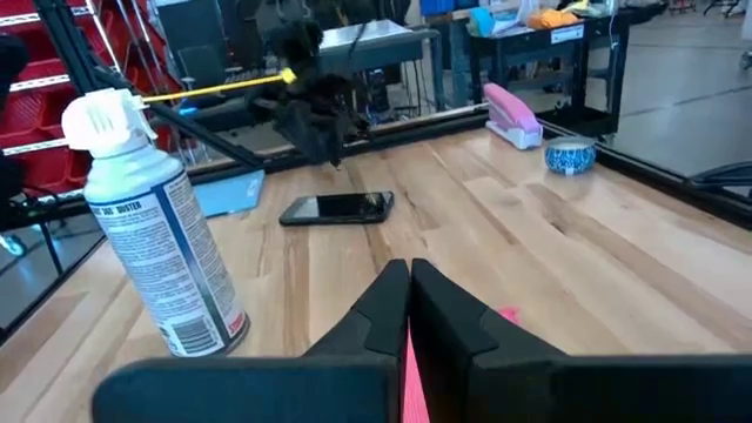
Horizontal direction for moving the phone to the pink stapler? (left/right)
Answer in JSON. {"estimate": "right"}
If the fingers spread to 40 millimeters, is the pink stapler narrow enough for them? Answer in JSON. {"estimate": false}
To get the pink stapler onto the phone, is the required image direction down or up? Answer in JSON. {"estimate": "down"}
